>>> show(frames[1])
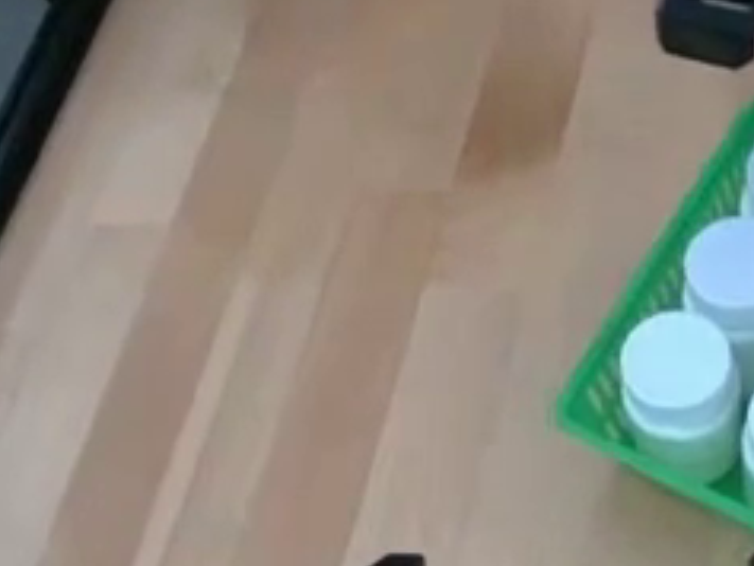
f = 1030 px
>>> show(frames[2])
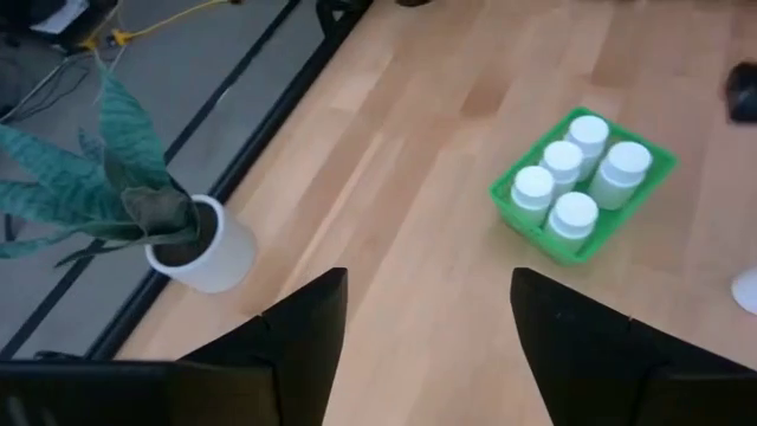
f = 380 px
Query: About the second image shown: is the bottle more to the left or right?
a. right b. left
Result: a
